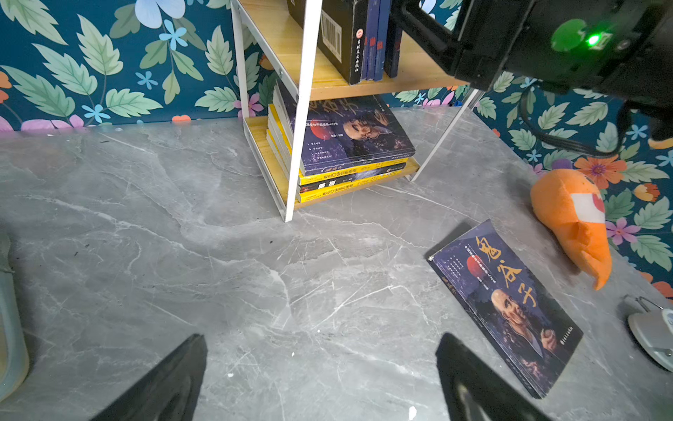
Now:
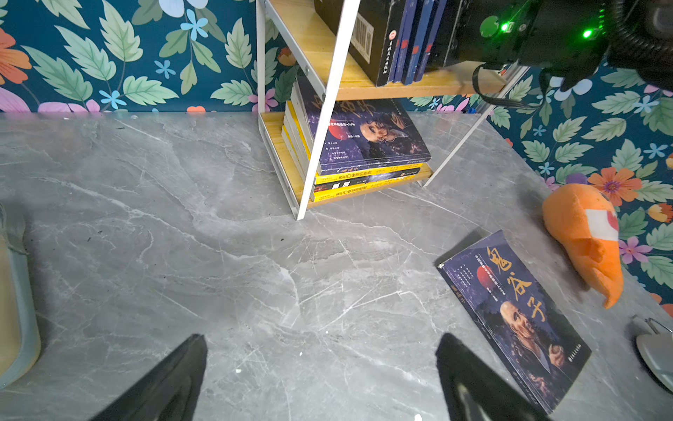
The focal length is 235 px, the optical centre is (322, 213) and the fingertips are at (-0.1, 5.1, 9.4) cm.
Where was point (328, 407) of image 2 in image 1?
[322, 405]
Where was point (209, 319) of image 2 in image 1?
[199, 325]
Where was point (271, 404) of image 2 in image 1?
[265, 406]
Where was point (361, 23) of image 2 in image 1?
[330, 23]
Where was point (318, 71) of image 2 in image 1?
[292, 72]
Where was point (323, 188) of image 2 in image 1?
[309, 188]
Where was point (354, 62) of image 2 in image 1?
[328, 62]
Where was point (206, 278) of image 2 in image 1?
[196, 285]
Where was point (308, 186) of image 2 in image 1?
[293, 187]
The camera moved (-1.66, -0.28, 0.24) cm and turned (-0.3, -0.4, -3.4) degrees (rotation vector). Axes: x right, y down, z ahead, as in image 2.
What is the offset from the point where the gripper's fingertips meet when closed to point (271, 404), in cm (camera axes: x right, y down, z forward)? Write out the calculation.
In image 1: (265, 406)
Lens distortion: small
Without the rotation = (265, 406) rotated by (0.3, 0.4, 3.4) degrees = (256, 400)
Disparity in x = 256 − 271 = -15 px
Pixels from centre = 256 − 322 = -66 px
Depth = (focal length × move right − pixels from centre × move ahead) ÷ disparity = (235 × (-1.66) − (-66) × 0.24) ÷ (-15) = (-390.1 − (-15.84)) ÷ (-15) = -374.26 ÷ (-15) = 25.0 cm
Right of the camera ≈ -5.4 cm
Down from the camera ≈ 19.1 cm
Offset = (right, down, depth) − fingertips = (-5.4, 19.1, 25.0) − (-0.1, 5.1, 9.4) = (-5.3, 14.0, 15.6) cm
Is that point where the fingertips would close? no
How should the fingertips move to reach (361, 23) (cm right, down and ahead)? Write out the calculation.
In image 1: (330, 23)
Lens distortion: small
Without the rotation = (330, 23) rotated by (0.3, 0.4, 3.4) degrees = (343, 22)
Disparity in x = 343 − 361 = -18 px
Pixels from centre = 343 − 322 = 21 px
Depth = (focal length × move right − pixels from centre × move ahead) ÷ disparity = (235 × (-1.66) − 21 × 0.24) ÷ (-18) = (-390.1 − 5.04) ÷ (-18) = -395.14 ÷ (-18) = 22.0 cm
Right of the camera ≈ 3.6 cm
Down from the camera ≈ -16.6 cm
Offset = (right, down, depth) − fingertips = (3.6, -16.6, 22.0) − (-0.1, 5.1, 9.4) = (3.7, -21.7, 12.6) cm
Is that point where the fingertips would close? no
